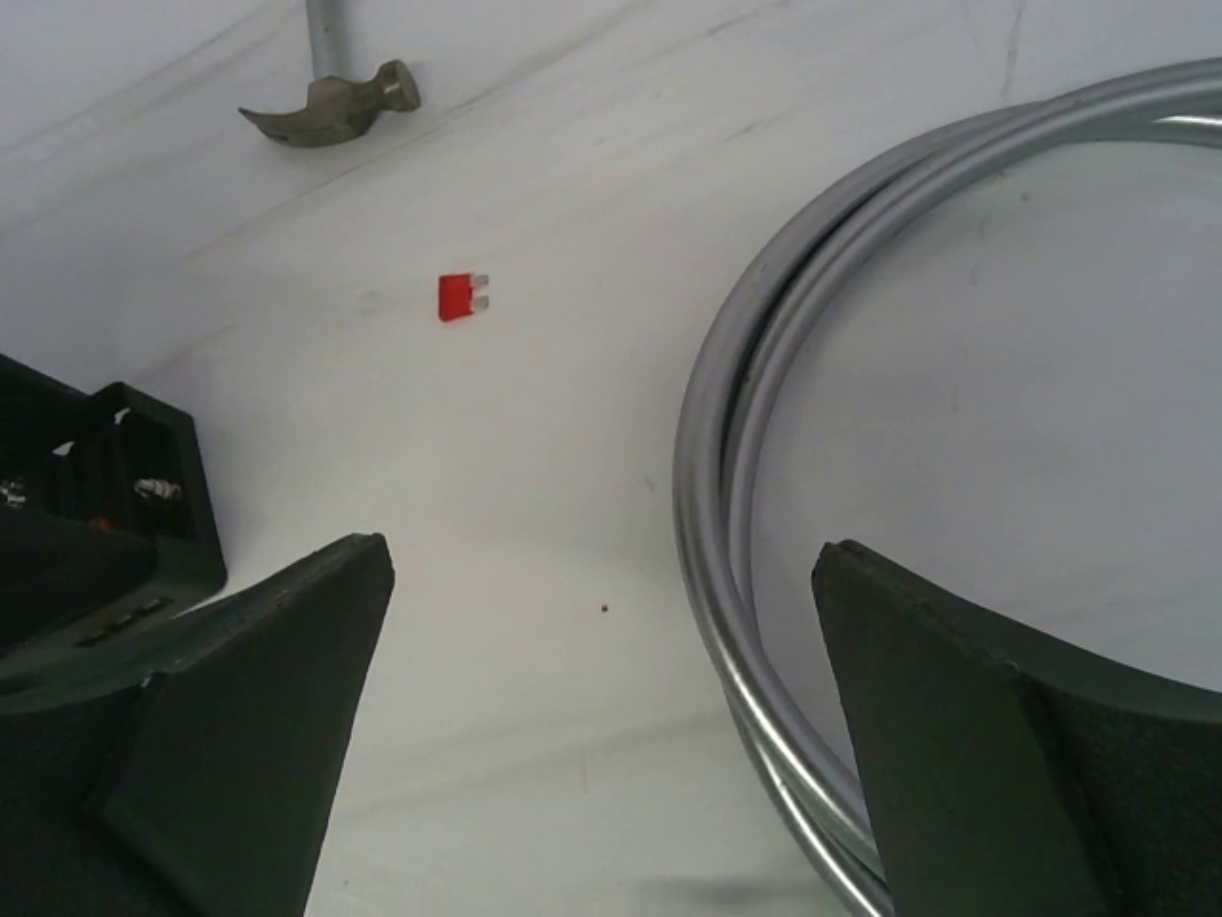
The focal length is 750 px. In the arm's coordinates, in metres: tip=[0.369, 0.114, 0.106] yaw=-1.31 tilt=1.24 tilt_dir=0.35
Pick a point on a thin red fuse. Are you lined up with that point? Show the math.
Thin red fuse: pixel (461, 300)
Where the gripper would land, going straight down: (678, 621)
Offset right in the image ≈ -0.080 m
Offset up in the image ≈ 0.125 m
Image right, in the arm's axes = (cos(yaw), sin(yaw)) = (cos(-1.31), sin(-1.31)) = (0.258, -0.966)
Image up, in the arm's axes = (-sin(yaw), cos(yaw)) = (0.966, 0.258)
Move = offset right × image right + offset up × image up = -0.080 × (0.258, -0.966) + 0.125 × (0.966, 0.258) = (0.100, 0.110) m
Goal = tip + move = (0.369, 0.114) + (0.100, 0.110) = (0.469, 0.224) m
Length of the move = √(0.100² + 0.110²) = 0.149 m
Lined up (within 0.02 m)? 0.149 ≥ 0.02, so no
